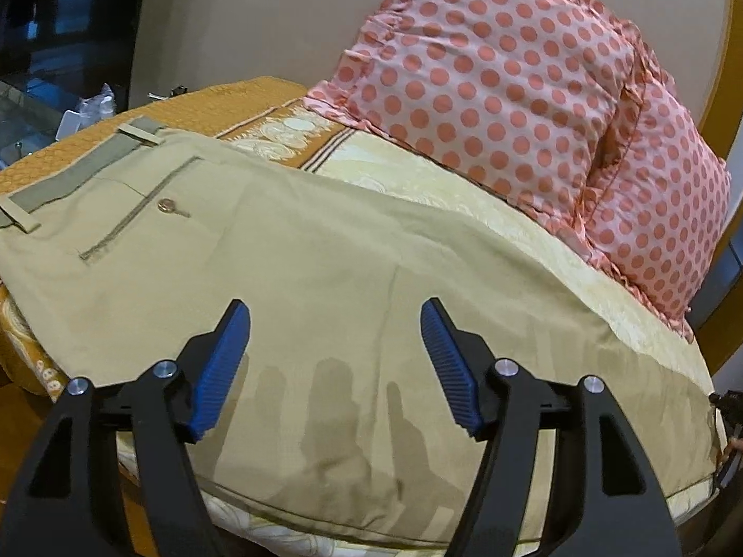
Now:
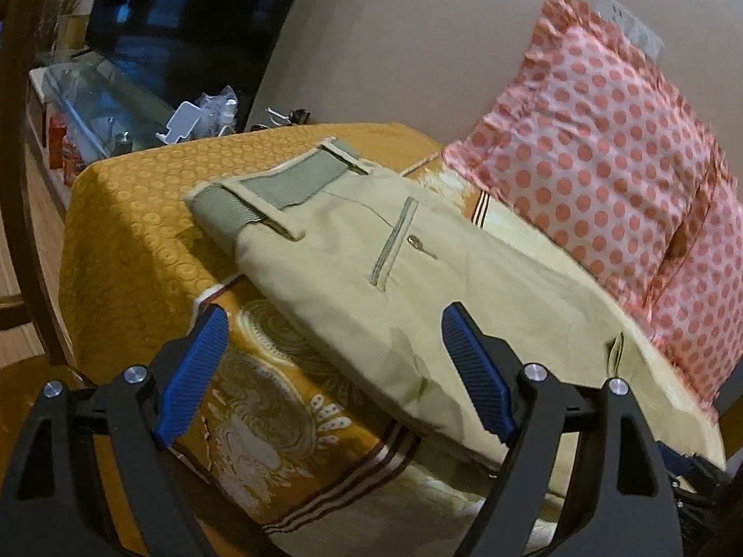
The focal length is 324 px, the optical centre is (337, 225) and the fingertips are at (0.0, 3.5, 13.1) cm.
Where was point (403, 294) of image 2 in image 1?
[128, 262]
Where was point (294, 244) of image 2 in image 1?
[27, 238]
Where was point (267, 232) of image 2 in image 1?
[12, 233]
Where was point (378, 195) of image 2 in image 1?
[147, 165]
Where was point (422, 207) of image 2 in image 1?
[208, 163]
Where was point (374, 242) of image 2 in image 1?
[111, 216]
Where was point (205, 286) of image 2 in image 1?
out of view
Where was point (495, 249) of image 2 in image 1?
[300, 191]
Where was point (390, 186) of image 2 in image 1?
[172, 151]
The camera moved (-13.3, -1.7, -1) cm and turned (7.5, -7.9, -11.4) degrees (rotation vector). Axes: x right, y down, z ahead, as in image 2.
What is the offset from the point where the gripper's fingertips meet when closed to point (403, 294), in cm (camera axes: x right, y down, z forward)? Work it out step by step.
Match in image 1: (128, 262)
Lens distortion: too large to triangulate
Estimated depth ≈ 16.2 cm
Right of the camera ≈ 3.4 cm
Down from the camera ≈ 3.6 cm
Offset = (right, down, depth) − fingertips = (3.4, 3.6, 16.2) − (0.0, 3.5, 13.1) = (3.4, 0.1, 3.1) cm
Would closing now pinch that exact spot? no
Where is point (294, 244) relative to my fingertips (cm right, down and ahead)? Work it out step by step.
Match in image 1: (27, 238)
Lens distortion: too large to triangulate
Estimated depth ≈ 14.7 cm
Right of the camera = (x − centre x) × depth ÷ focal length = (294 − 337) × 14.7 ÷ 324 = -2.0 cm
Down from the camera = (y − centre y) × depth ÷ focal length = (244 − 225) × 14.7 ÷ 324 = 0.9 cm
Offset = (right, down, depth) − fingertips = (-2.0, 0.9, 14.7) − (0.0, 3.5, 13.1) = (-2.0, -2.6, 1.6) cm
Would closing now pinch that exact spot? no
